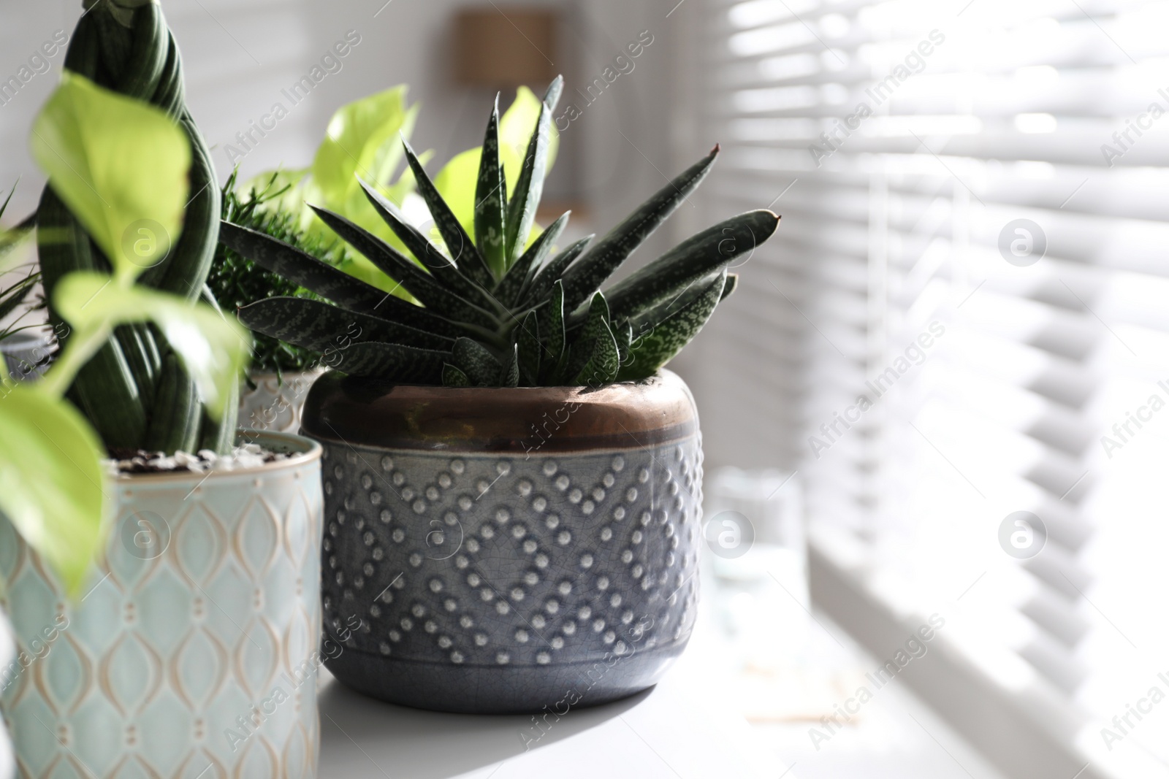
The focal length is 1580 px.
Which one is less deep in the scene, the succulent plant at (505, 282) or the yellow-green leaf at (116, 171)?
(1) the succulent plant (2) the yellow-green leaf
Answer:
(2) the yellow-green leaf
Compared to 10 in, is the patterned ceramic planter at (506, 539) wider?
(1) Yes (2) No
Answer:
(2) No
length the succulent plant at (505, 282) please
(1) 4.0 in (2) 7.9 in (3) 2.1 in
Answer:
(2) 7.9 in
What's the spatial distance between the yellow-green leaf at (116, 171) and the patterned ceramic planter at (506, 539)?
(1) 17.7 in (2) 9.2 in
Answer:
(2) 9.2 in
